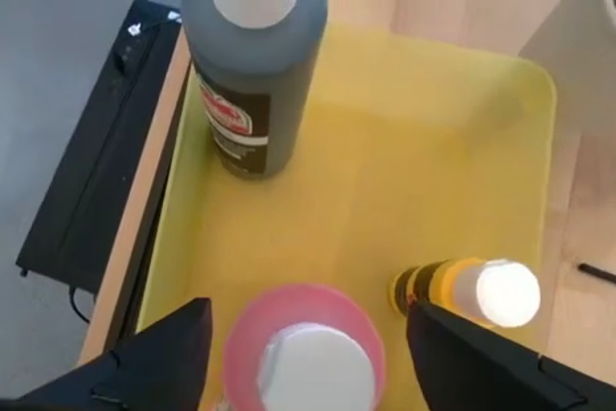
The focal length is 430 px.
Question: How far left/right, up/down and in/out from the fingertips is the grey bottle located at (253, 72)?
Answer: 1.5 centimeters to the left, then 6.0 centimeters up, then 5.6 centimeters forward

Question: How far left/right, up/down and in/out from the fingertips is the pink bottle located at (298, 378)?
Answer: 0.3 centimeters to the left, then 0.8 centimeters down, then 1.4 centimeters back

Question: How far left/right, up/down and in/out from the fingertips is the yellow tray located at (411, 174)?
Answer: 8.1 centimeters to the right, then 0.3 centimeters up, then 17.8 centimeters forward

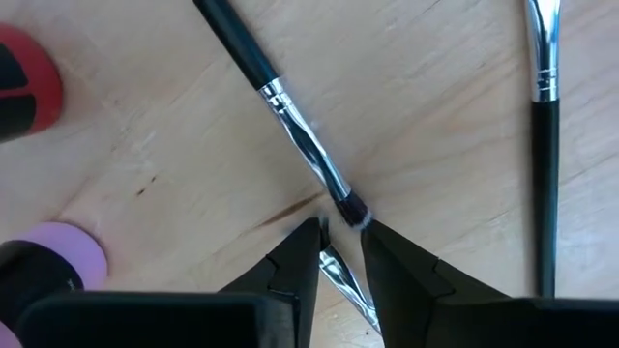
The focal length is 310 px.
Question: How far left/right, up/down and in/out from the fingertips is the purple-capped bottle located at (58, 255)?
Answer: 9.6 centimeters to the left, then 0.6 centimeters down, then 0.7 centimeters back

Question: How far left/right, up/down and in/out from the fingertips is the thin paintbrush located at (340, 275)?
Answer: 0.0 centimeters to the left, then 1.4 centimeters down, then 0.6 centimeters back

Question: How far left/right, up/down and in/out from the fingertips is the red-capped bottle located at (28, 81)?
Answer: 8.6 centimeters to the left, then 5.1 centimeters up, then 1.0 centimeters back

